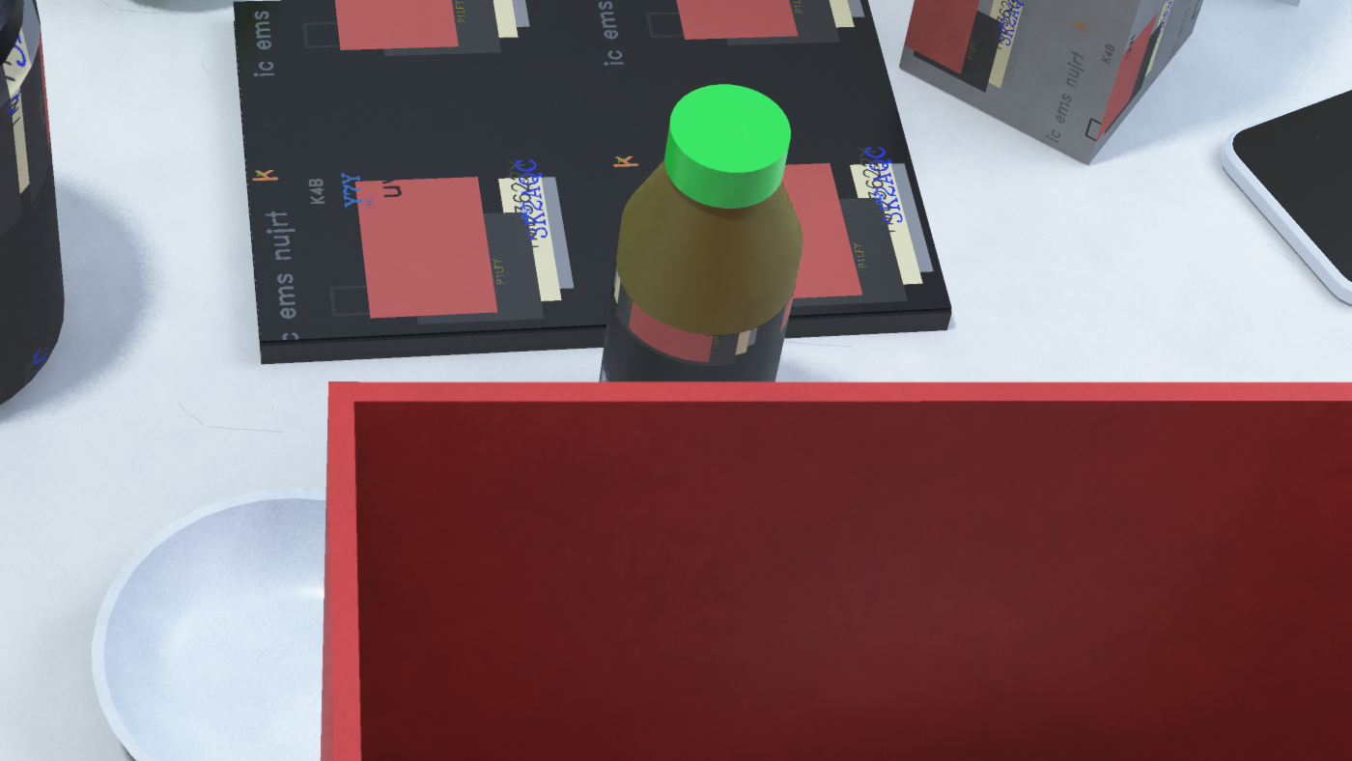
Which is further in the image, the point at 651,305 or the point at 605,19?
the point at 605,19

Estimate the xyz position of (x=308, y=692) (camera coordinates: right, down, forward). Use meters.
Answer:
(-0.094, 0.080, 0.743)

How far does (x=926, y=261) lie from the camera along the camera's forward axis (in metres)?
0.85

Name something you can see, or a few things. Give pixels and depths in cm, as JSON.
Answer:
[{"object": "book", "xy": [536, 160], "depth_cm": 86.2}]

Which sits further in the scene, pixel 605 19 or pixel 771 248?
pixel 605 19

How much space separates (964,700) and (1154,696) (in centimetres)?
4.3

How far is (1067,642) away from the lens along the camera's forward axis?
2.017 feet

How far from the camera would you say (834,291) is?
33.14 inches

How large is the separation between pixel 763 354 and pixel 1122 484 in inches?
7.75

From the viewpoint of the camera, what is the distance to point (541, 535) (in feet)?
1.86

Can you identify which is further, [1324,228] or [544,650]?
[1324,228]

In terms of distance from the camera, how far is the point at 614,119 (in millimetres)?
876

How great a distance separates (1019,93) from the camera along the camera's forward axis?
0.89 metres

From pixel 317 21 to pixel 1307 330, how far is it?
31.4 cm

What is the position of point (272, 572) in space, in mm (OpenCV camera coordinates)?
(-106, 50, 761)

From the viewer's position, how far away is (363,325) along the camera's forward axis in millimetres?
815

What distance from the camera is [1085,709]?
2.089 ft

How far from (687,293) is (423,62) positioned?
18.9 cm
